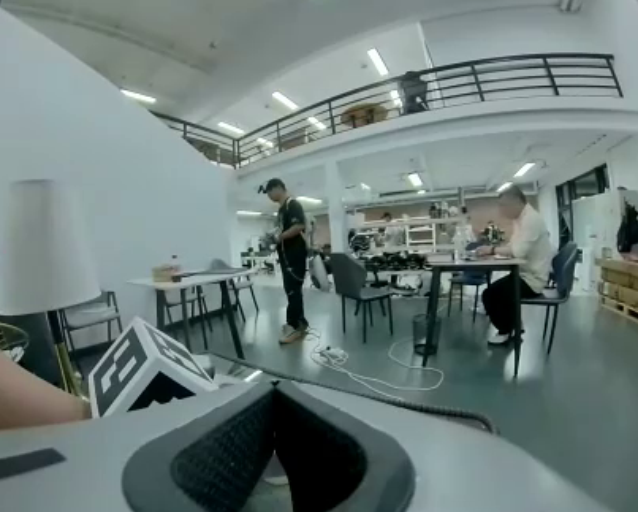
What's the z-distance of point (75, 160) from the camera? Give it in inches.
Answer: 54.5 inches
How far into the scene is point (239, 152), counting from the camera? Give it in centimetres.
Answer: 521.7 centimetres
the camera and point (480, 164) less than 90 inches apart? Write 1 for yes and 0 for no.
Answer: 0
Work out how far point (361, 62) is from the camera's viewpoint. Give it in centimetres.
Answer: 501.6 centimetres
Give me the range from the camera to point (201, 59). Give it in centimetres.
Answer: 432.6 centimetres
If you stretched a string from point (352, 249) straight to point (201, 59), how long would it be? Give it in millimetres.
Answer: 5566 millimetres
